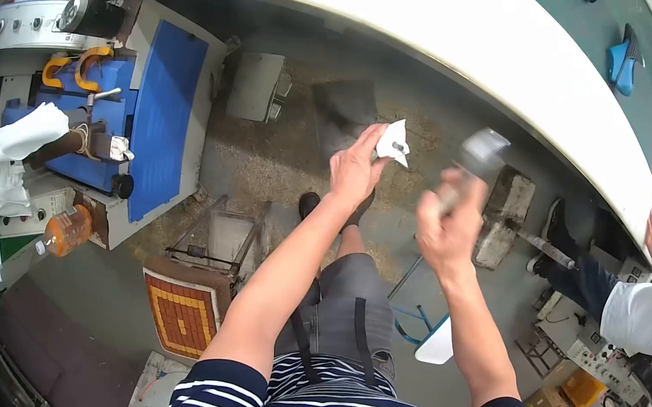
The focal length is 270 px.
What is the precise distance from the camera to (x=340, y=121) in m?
1.090

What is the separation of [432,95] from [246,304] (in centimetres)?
111.9

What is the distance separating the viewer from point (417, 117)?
1.096 meters

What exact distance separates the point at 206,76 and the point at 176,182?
0.402m

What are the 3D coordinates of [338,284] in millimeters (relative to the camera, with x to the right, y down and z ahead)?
(32, 231, 735)

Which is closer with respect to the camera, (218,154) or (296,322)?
(296,322)

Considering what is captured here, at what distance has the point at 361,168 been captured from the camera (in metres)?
0.418

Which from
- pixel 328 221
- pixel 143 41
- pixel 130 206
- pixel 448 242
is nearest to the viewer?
pixel 448 242

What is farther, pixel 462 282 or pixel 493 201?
pixel 493 201

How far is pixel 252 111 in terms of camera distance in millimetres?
907

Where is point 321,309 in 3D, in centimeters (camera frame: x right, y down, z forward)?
(-1.6, 26.9, 63.8)

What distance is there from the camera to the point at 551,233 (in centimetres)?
121.9

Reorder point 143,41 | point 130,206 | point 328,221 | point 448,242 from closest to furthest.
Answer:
point 448,242, point 328,221, point 143,41, point 130,206

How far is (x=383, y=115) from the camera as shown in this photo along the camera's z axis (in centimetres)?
108.6

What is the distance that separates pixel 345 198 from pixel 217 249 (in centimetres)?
79.5

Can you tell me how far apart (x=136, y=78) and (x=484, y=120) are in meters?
1.374

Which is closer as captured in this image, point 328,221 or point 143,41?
point 328,221

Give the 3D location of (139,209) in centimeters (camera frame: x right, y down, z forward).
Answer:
(-56.3, 2.0, 65.2)

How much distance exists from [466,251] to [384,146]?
220 mm

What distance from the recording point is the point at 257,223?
956 millimetres

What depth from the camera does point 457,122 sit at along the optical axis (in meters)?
1.097

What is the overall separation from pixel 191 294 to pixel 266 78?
73.9 centimetres

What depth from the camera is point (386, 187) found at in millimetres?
1170
